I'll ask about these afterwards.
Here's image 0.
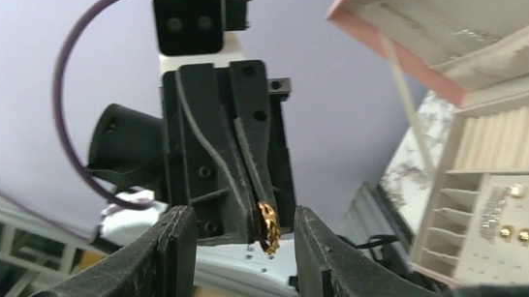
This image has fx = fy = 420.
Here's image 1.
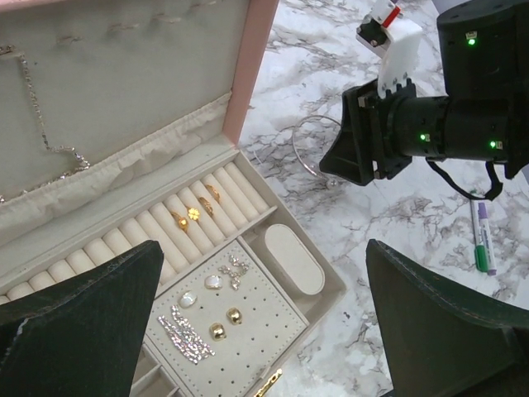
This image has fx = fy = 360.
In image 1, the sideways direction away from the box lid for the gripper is right.
